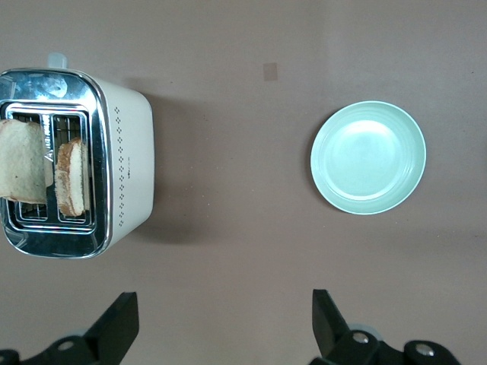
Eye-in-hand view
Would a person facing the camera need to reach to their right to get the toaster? yes
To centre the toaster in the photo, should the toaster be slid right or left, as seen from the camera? right
